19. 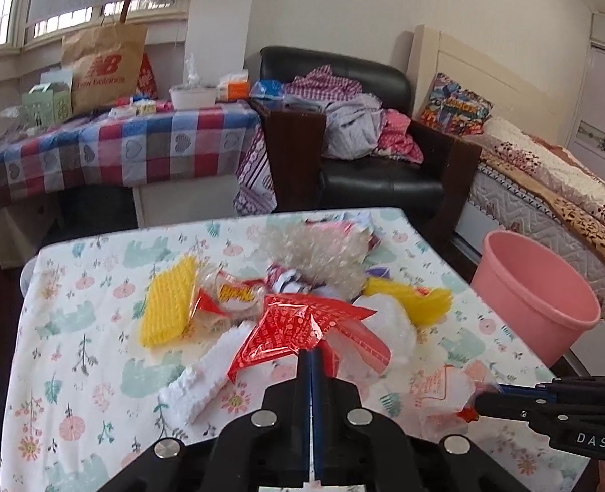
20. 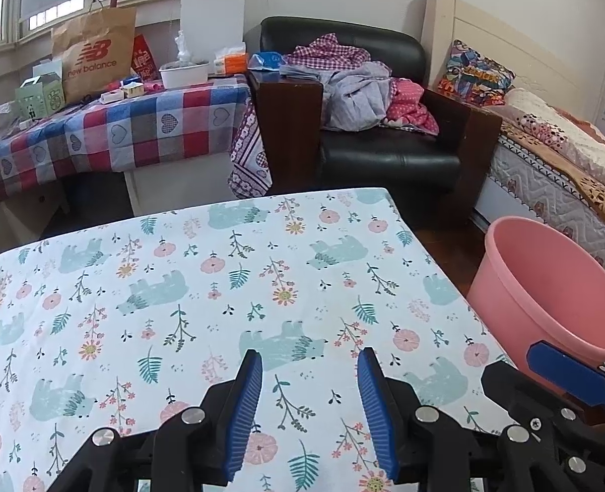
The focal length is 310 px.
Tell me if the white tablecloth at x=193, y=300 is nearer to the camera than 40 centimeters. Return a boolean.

True

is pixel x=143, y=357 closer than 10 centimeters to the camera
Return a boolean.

False

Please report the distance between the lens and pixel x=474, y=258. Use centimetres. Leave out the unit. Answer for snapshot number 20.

109.7

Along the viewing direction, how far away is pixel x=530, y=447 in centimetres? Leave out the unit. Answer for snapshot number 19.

16.4

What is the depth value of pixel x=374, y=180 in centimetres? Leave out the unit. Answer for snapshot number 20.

95.0

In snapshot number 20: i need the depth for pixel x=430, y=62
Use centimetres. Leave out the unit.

128.3

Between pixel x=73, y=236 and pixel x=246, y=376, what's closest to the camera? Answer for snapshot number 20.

pixel x=246, y=376

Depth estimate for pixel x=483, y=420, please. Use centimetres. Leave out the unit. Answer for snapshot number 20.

16.5

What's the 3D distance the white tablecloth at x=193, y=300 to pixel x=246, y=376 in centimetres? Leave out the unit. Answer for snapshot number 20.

16.2

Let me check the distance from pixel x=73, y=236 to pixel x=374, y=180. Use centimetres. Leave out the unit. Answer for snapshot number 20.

84.6

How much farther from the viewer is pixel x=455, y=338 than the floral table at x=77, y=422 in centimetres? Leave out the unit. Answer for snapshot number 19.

12.2

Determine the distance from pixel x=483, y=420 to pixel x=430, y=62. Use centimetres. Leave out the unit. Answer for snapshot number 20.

163.0

